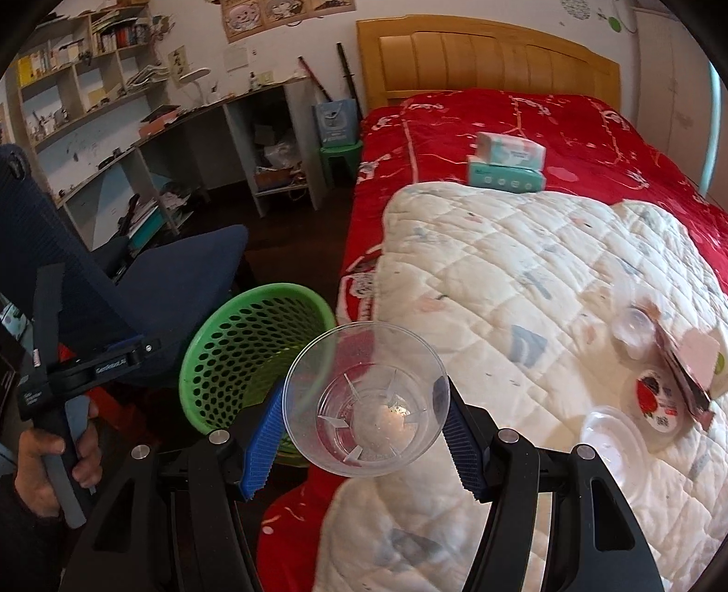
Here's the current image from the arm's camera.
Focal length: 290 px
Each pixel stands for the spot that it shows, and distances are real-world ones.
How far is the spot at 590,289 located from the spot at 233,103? About 165.5 cm
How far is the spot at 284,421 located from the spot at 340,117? About 170.3 cm
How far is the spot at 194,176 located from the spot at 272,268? About 141.7 cm
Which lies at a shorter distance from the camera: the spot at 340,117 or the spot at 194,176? The spot at 340,117
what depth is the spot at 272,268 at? About 127.2 cm
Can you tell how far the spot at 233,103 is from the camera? About 114.5 cm
